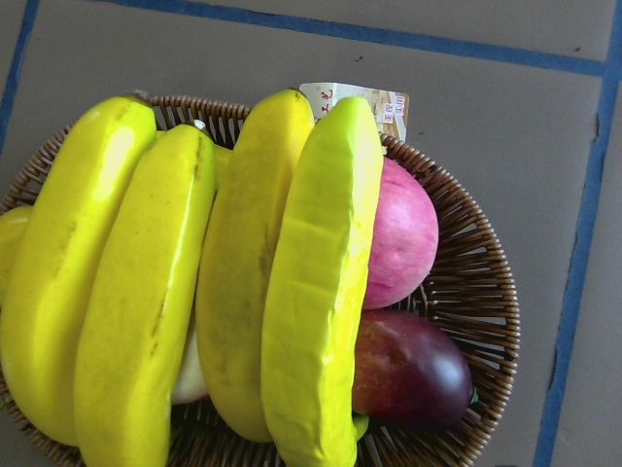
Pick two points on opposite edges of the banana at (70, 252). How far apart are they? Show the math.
Actual span ~ 15.0 cm
Edges: (28, 419), (110, 98)
Span in pixels = sqrt((110 - 28)**2 + (419 - 98)**2) = 331 px
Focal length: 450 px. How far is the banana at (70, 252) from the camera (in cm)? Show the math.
Distance from the camera = focal length * actual span / span in pixels = 450 * 15.0 / 331 = 20.4 cm
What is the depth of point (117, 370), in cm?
17.8
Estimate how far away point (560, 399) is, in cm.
27.6
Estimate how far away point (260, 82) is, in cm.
30.2
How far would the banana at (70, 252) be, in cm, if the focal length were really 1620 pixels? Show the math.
Distance from the camera = focal length * actual span / span in pixels = 1620 * 15.0 / 331 = 73.4 cm
